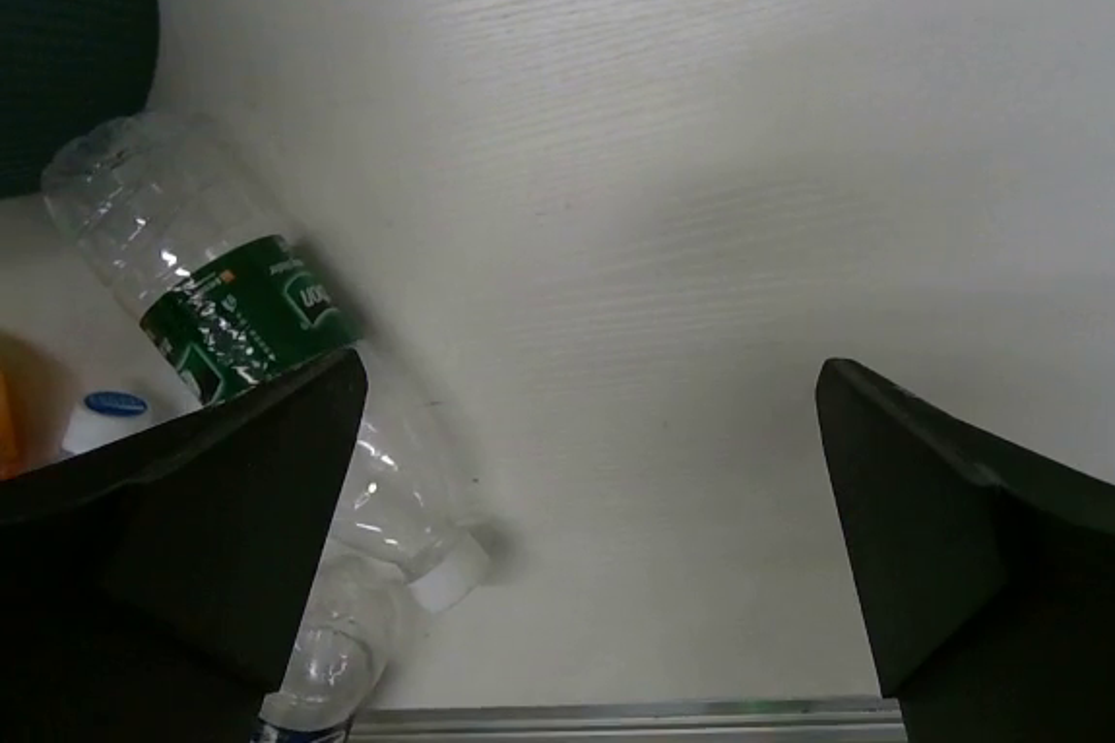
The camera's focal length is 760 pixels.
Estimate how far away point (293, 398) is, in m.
0.12
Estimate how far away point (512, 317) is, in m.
0.32
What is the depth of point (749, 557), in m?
0.32
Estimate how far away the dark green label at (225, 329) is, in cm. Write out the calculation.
Actual span ≈ 6.1 cm
Edges: (168, 358), (320, 282)
Span in pixels = √((320 - 168)² + (358 - 282)²) = 170 px
Depth = focal length × actual span / span in pixels = 760 × 6.1 / 170 = 27.3 cm
